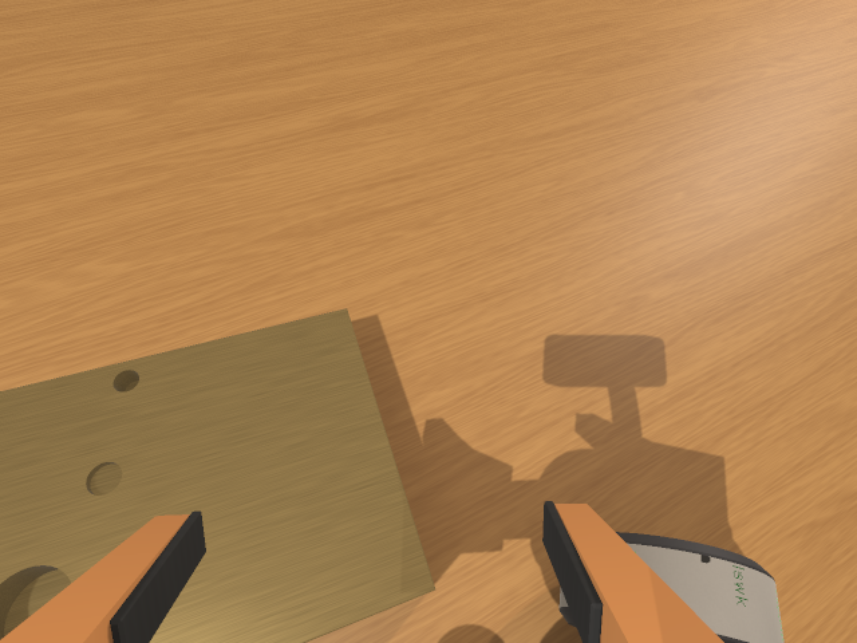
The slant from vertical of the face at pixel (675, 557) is 68 deg.
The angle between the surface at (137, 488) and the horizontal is 0 deg.
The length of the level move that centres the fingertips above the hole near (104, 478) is 0.13 metres.
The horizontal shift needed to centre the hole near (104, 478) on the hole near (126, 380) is 0.05 metres.
